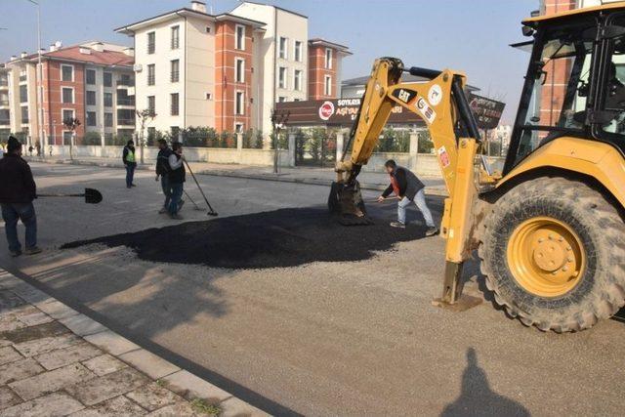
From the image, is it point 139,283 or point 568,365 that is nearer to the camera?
point 568,365

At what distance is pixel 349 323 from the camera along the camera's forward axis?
5.00m

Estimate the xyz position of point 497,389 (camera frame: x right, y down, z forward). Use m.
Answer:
(1.33, 1.30, 3.70)

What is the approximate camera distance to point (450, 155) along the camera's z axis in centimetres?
612

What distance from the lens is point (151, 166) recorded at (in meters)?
33.0

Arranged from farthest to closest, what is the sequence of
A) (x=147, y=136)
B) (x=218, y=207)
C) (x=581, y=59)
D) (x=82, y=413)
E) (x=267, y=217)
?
(x=147, y=136), (x=218, y=207), (x=267, y=217), (x=581, y=59), (x=82, y=413)

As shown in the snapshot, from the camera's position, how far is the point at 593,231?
166 inches

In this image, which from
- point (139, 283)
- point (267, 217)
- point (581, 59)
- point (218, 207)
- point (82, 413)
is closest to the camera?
point (82, 413)

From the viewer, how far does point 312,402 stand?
355cm

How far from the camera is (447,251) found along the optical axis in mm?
5223

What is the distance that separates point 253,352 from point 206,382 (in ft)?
2.71

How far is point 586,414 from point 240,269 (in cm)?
458

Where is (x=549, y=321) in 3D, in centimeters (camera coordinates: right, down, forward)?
(204, 98, 444)

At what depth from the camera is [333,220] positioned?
9961 millimetres

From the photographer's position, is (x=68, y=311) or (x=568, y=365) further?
(x=68, y=311)

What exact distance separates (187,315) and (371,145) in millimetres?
5036

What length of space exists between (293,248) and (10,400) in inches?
195

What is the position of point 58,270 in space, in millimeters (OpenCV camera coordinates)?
(-3447, 834, 6969)

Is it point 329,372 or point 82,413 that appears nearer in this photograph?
point 82,413

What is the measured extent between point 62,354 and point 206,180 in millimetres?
18510

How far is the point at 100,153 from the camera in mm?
52625

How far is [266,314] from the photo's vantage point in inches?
208

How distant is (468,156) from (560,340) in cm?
187
